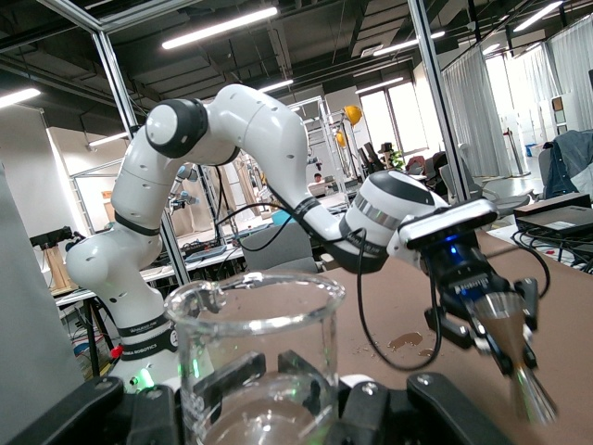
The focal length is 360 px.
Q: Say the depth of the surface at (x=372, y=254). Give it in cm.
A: 54.5cm.
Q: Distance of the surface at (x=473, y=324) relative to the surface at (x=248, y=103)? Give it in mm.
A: 447mm.
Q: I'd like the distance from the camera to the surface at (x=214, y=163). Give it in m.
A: 0.698m.
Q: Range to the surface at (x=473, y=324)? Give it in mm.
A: 404mm.
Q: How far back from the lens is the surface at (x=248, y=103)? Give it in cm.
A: 57.1cm.
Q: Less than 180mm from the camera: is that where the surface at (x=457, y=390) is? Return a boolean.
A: True
